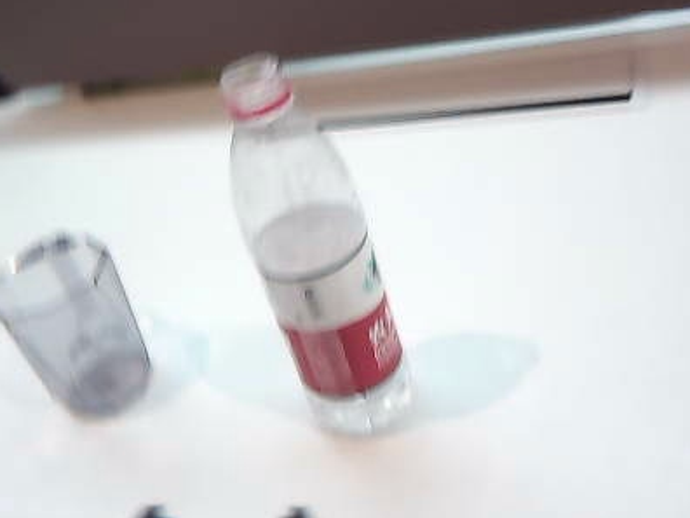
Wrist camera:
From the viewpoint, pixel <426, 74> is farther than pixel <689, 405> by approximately 398 mm.
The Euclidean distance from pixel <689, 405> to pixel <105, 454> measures 342 mm.
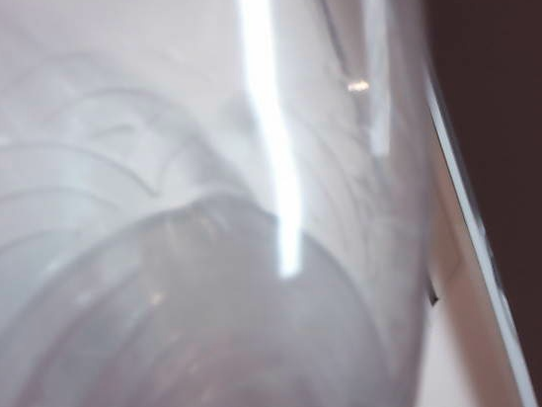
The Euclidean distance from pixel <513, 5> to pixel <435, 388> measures 369 mm.
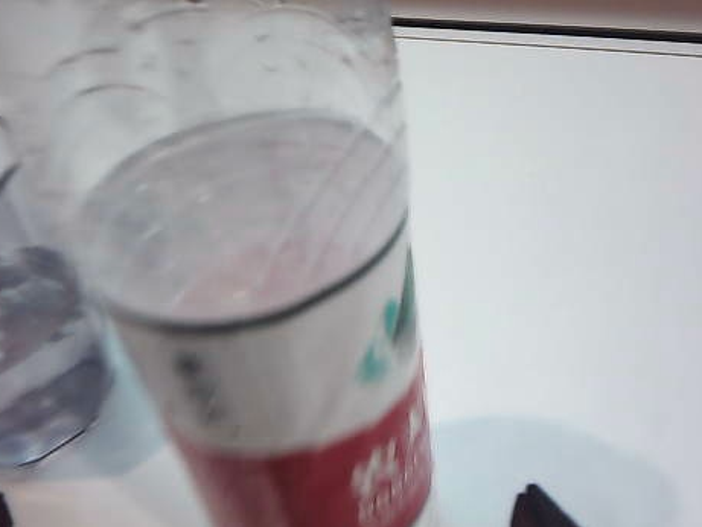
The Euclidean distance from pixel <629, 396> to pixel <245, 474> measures 157 mm.
